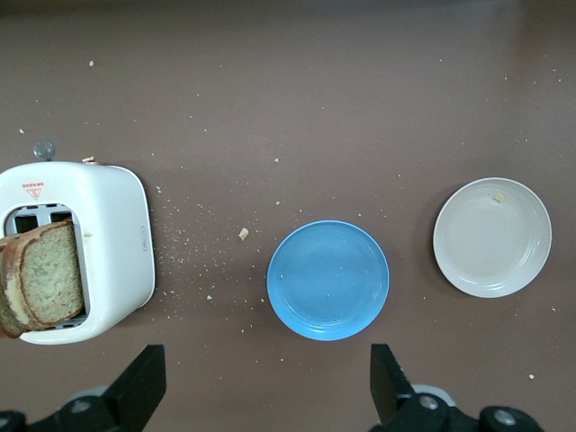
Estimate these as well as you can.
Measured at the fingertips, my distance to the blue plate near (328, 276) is 42.1 cm.
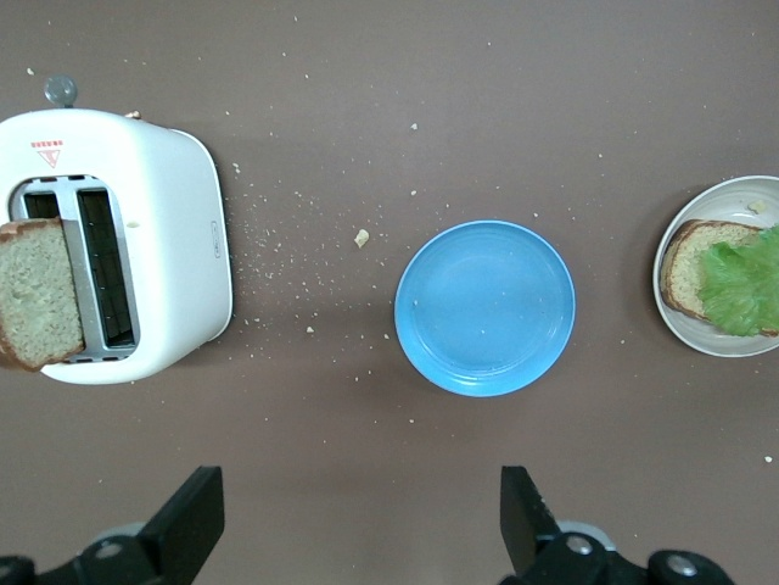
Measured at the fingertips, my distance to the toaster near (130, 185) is 31.0 cm.
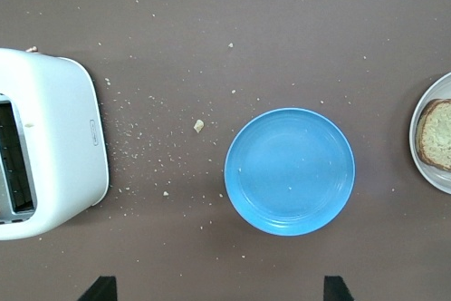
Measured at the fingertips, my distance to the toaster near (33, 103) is 33.5 cm.
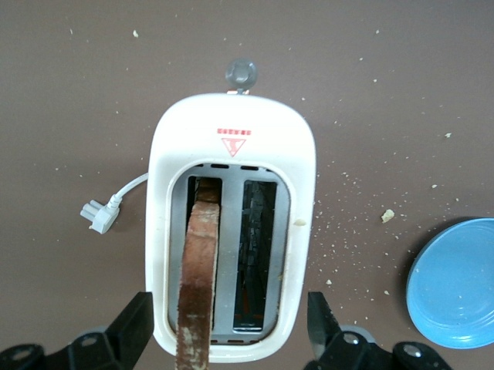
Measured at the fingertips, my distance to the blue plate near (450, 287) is 40.8 cm.
